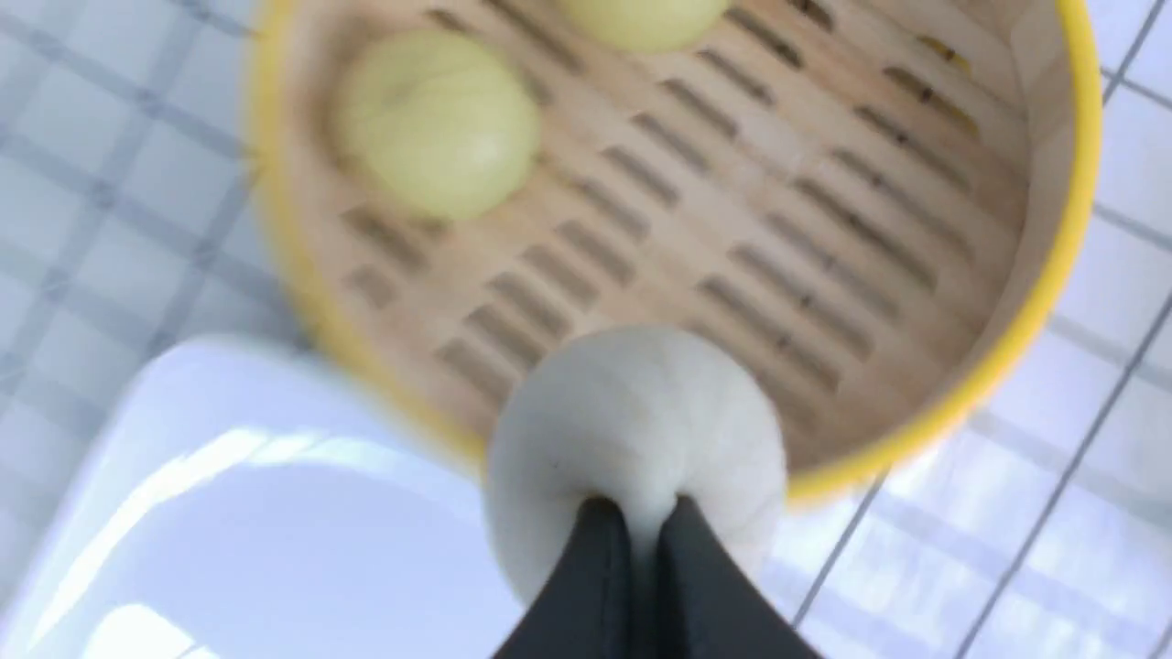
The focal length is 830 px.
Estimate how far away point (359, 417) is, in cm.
26.0
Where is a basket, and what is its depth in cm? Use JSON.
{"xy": [808, 190], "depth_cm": 22.9}
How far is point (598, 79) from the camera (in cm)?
23.7
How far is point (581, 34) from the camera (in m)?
0.238
